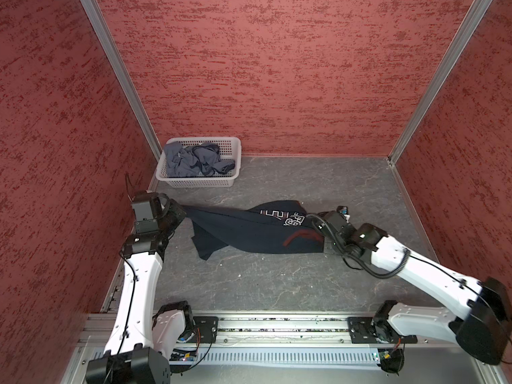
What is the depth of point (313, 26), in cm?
80.8
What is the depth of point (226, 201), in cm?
106.9
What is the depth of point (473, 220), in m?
0.798
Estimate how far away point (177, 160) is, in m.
1.103
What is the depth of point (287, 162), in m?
1.228
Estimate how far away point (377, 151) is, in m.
1.266
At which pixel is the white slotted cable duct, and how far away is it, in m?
(205, 357), 0.709 m
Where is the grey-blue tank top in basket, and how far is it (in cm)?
(181, 159), 110.8 cm
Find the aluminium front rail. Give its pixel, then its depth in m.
(245, 331), 0.764 m
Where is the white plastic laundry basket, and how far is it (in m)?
(230, 148), 1.204 m
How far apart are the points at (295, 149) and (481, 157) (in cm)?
71.7
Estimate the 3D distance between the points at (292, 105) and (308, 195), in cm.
40.0
